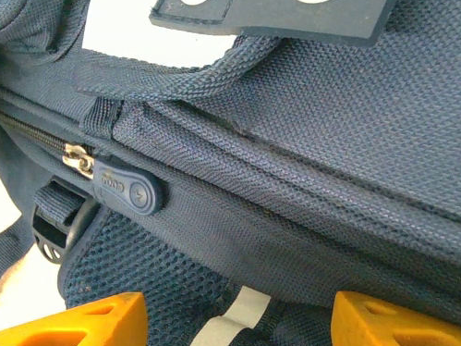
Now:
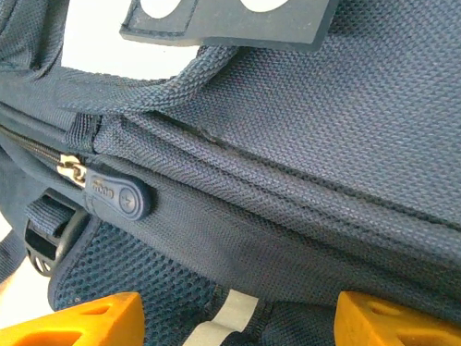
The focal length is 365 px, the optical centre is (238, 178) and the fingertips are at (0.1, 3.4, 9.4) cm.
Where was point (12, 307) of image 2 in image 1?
[21, 292]
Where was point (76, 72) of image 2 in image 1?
[99, 55]
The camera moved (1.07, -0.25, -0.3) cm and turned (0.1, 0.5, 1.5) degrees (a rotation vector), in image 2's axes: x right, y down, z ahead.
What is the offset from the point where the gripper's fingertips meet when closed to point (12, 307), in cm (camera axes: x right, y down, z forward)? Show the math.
Match in image 1: (21, 292)
Lens distortion: small
Without the rotation = (21, 292) rotated by (-0.1, -0.5, -1.5) degrees = (20, 299)
Disparity in x = 20 - 12 = 8 px, too small to triangulate
Depth ≈ 23.9 cm
Right of the camera ≈ -15.0 cm
Down from the camera ≈ 8.6 cm
Offset = (right, down, depth) - fingertips = (-15.0, 8.6, 23.9) - (0.1, 3.4, 9.4) = (-15.1, 5.2, 14.5) cm
Is that point where the fingertips would close? no
